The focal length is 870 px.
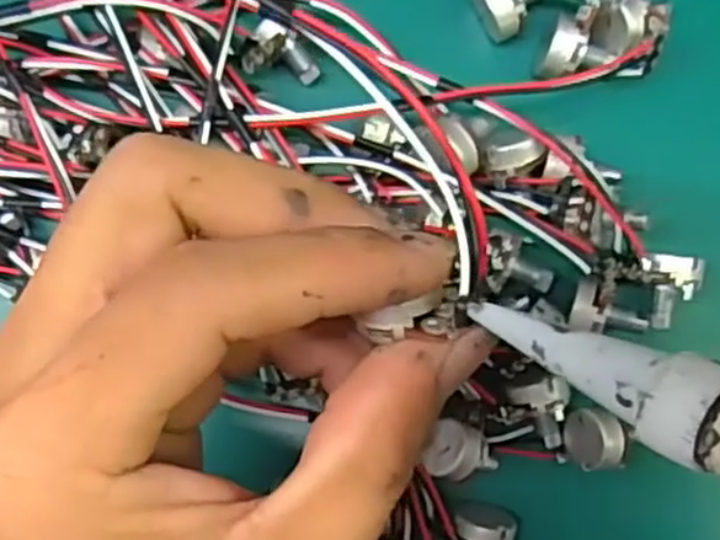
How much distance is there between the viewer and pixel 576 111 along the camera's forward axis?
0.259 metres

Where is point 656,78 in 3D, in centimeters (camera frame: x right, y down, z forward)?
(8.2, -5.3, 26.1)

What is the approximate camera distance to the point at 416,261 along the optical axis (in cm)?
14.1

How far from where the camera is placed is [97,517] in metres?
0.127

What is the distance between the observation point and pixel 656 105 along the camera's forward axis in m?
0.261

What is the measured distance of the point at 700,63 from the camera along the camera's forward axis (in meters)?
0.262

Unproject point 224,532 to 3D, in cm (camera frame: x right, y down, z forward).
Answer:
(-2.2, 4.3, 13.7)

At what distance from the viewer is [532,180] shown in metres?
0.238

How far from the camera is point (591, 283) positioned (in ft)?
0.760

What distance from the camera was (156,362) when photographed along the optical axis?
5.02 inches

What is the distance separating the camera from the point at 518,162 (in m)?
0.232
